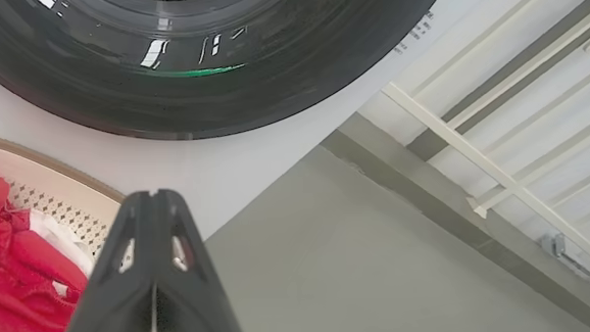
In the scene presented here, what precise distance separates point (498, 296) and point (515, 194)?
15.68 inches

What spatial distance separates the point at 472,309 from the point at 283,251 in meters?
0.81

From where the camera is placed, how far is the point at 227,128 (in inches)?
19.65

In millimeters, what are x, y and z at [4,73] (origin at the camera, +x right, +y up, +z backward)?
(-268, 88, -419)

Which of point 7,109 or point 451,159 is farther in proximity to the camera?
point 451,159

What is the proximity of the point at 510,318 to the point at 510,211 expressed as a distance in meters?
0.51

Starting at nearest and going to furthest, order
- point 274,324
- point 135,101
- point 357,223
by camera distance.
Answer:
1. point 135,101
2. point 274,324
3. point 357,223

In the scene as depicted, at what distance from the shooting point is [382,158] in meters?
1.72

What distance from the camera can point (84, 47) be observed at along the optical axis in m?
0.43

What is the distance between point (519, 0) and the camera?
1.64m

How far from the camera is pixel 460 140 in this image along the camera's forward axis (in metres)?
1.89

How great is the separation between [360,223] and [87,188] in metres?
0.99

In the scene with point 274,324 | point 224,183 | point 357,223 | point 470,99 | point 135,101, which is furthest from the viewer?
point 470,99

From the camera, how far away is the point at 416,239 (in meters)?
1.67

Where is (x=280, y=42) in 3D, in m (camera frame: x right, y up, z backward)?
(-0.013, 0.112, -0.467)

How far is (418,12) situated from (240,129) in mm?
186

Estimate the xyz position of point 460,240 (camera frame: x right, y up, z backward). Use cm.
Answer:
(57.3, -26.8, -198.5)

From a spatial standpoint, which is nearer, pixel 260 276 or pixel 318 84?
pixel 318 84

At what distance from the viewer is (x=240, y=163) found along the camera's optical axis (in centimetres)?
58.7

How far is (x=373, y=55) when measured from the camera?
473 mm

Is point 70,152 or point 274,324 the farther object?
point 274,324

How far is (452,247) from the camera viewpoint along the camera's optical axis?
186.4cm

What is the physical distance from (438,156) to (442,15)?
1.62m
